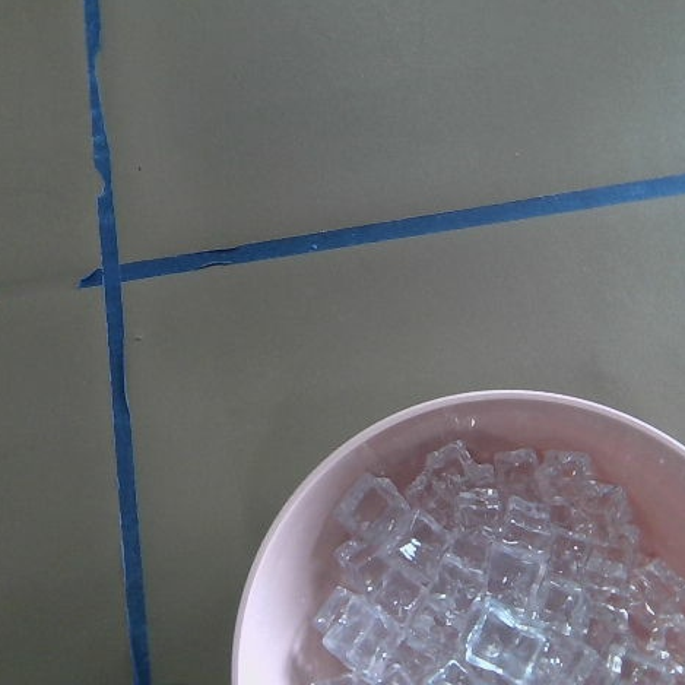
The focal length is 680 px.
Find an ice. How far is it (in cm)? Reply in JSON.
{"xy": [504, 641], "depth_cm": 28.6}
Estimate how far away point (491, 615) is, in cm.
28.9
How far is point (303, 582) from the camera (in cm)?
29.8
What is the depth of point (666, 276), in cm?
34.3
